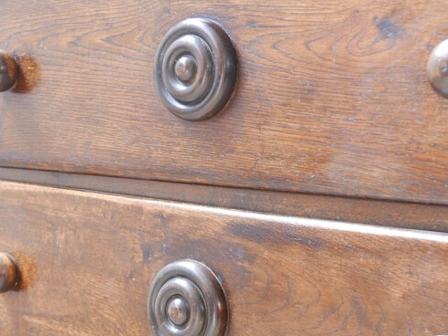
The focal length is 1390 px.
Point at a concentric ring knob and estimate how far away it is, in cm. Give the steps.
Pixel: (195, 69)
Opposite edges: (193, 120), (197, 18)
Apparent size = √((197 − 193)² + (120 − 18)²) = 102 px
Physical size ≈ 9.0 cm
Depth = focal length × physical size / apparent size = 1390 × 9.0 / 102 = 122.6 cm
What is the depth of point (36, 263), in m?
1.414
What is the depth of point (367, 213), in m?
1.175
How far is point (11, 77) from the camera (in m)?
1.403
